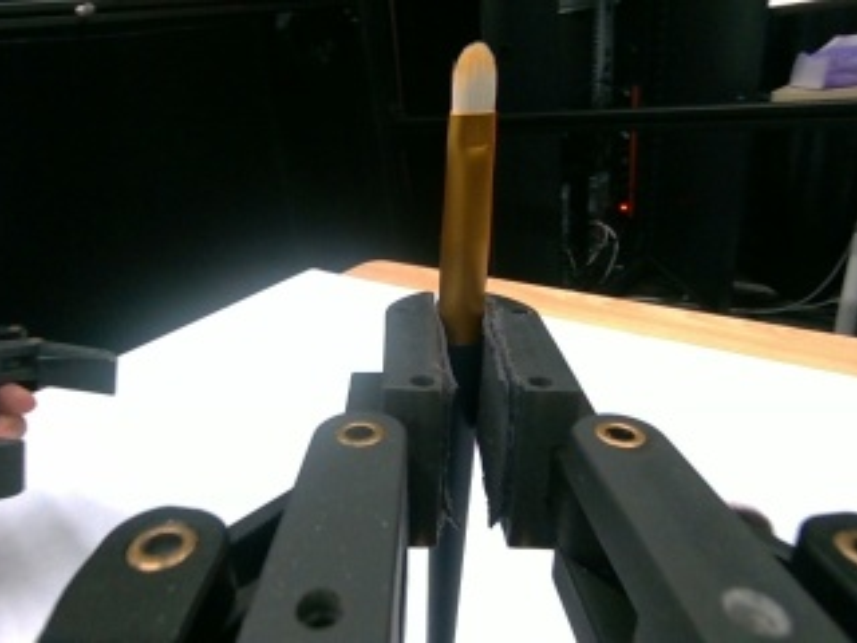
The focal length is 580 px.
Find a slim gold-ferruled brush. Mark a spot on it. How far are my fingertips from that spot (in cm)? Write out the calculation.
Where the fingertips would meet: pixel (451, 355), depth ≈ 11.2 cm
Slim gold-ferruled brush: pixel (467, 202), depth ≈ 9.5 cm
Ahead = object depth − fingertip depth = 9.5 − 11.2 = -1.7 cm
Right of the fingertips ≈ 0.1 cm
Down from the fingertips ≈ -2.6 cm
Total distance = √(ahead² + right² + down²) = √((-1.7)² + 0.1² + (-2.6)²) = 3.1 cm
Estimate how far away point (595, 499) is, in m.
0.065
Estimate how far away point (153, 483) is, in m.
0.362
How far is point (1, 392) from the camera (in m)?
0.289
